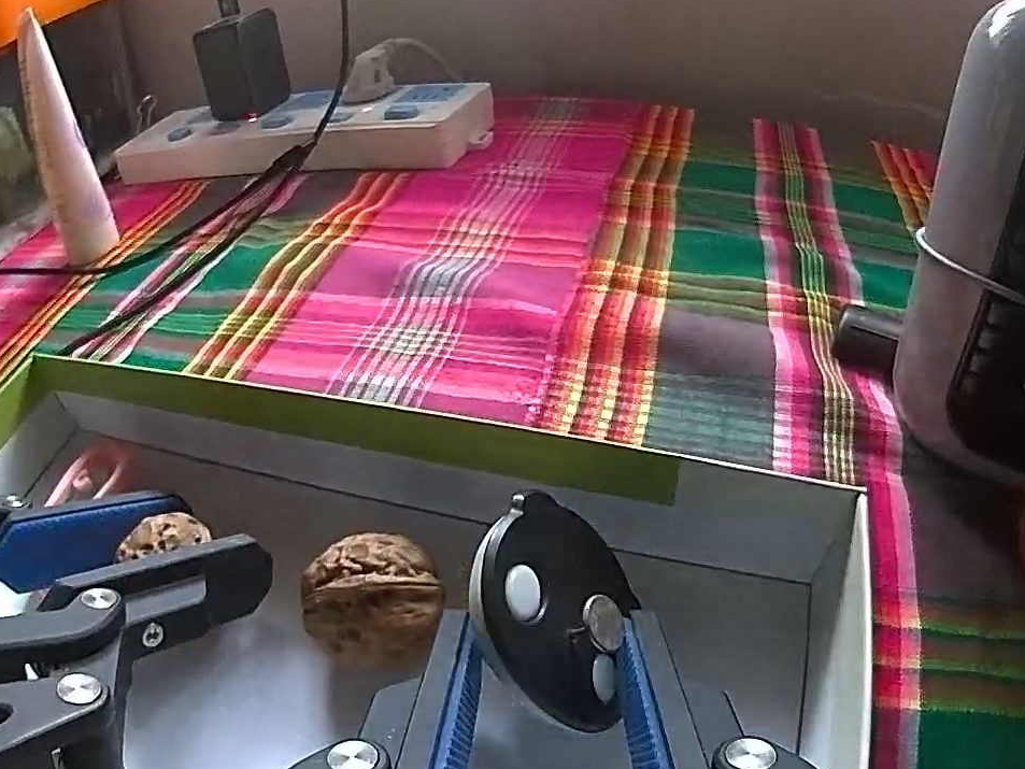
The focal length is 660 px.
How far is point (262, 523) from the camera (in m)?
0.16
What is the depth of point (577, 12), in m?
0.37
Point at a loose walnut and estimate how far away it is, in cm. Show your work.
Location: (372, 594)
Endpoints: (373, 532), (373, 666)
Apparent size = 666 - 532 = 134 px
Physical size ≈ 2.7 cm
Depth = focal length × physical size / apparent size = 660 × 2.7 / 134 = 13.3 cm
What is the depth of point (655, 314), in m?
0.21
